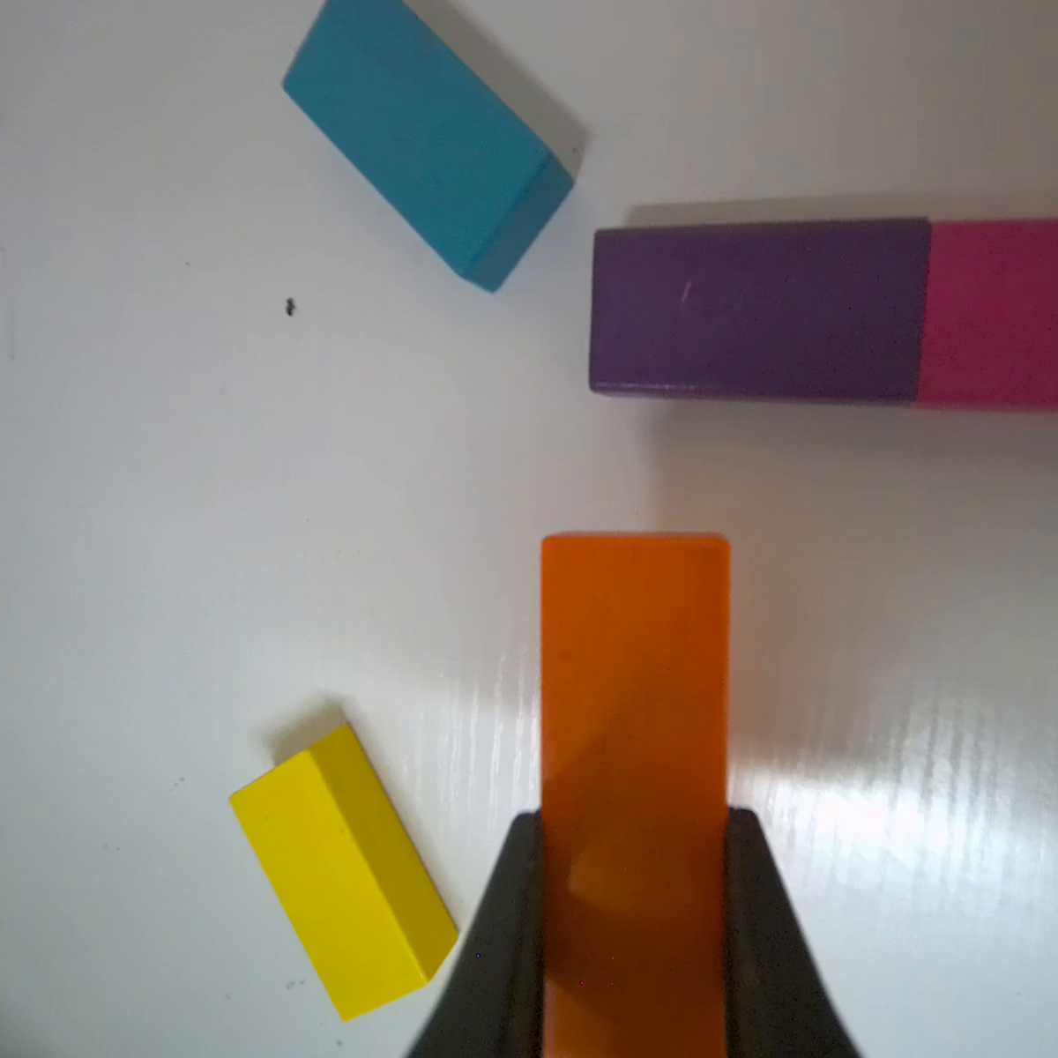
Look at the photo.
Input: What is the distance between the camera and the teal block at column 428, row 137?
Output: The depth is 0.124 m.
Input: What is the distance between the camera and the purple block at column 758, row 312?
Output: The depth is 0.109 m.
Input: What is the distance between the camera and the orange block at column 635, row 678?
Output: The depth is 0.084 m.
Input: The purple block at column 758, row 312 — real length?
Output: I'd guess 0.060 m.
